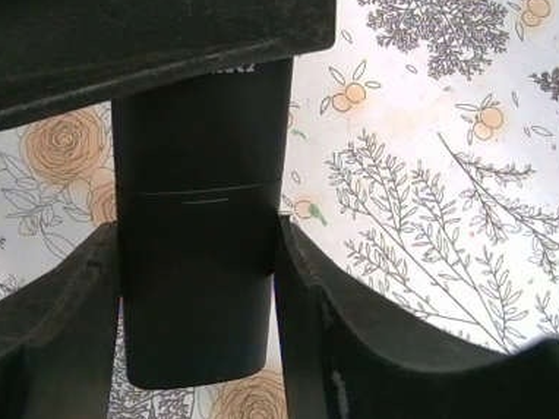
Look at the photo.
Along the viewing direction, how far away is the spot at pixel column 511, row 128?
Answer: around 26.6 centimeters
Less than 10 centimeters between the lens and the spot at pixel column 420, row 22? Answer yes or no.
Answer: no
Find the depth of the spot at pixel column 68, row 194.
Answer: around 25.0 centimeters
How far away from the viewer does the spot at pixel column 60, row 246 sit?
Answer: around 24.6 centimeters
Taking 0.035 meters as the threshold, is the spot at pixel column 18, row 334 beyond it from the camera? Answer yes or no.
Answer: yes
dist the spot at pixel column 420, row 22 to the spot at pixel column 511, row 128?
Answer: around 6.3 centimeters
